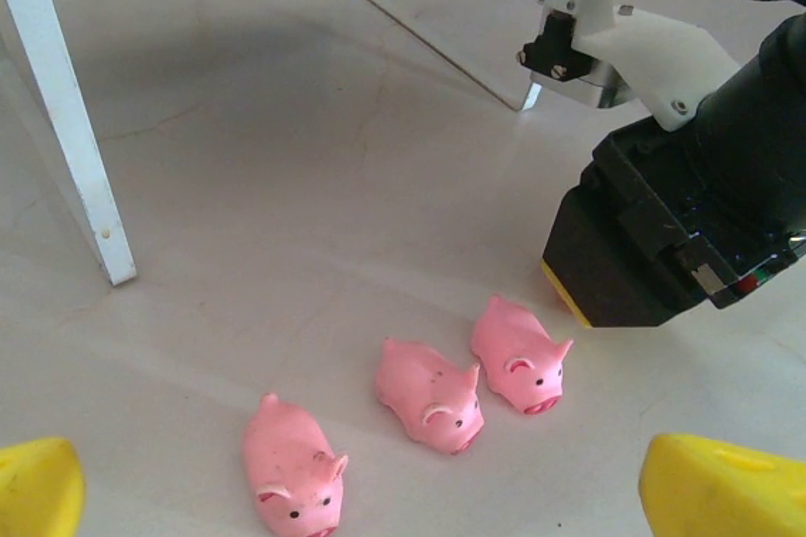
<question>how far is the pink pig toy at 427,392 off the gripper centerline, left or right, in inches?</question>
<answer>1.0 in to the right</answer>
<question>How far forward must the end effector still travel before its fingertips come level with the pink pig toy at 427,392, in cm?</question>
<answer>9.9 cm</answer>
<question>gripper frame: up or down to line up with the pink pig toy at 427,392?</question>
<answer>down</answer>
